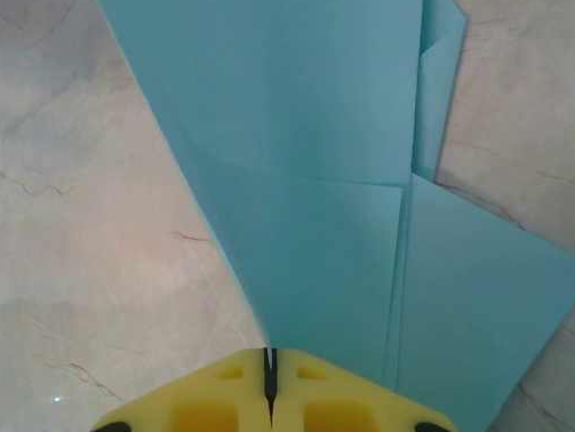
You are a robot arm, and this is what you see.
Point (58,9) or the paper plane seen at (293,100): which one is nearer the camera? the paper plane seen at (293,100)
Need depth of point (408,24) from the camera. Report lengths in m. 0.096 m
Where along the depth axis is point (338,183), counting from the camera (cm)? 10.5 cm
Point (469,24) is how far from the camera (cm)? 9.0 cm
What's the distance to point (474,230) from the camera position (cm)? 8.9 cm
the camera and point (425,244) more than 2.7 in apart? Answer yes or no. yes
